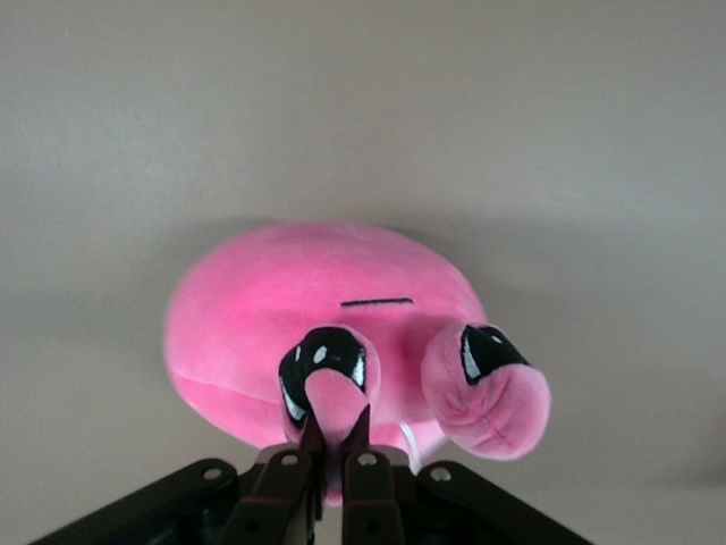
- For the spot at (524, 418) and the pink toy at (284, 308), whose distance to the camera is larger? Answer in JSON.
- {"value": "pink toy at (284, 308)"}
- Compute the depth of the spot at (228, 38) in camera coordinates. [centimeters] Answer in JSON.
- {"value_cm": 30.6}
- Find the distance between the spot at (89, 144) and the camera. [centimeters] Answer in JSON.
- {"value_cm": 30.7}
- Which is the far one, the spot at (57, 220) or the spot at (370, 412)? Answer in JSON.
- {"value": "spot at (57, 220)"}
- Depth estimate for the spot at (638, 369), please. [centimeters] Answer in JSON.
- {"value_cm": 39.6}
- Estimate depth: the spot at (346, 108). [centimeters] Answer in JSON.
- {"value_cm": 32.4}
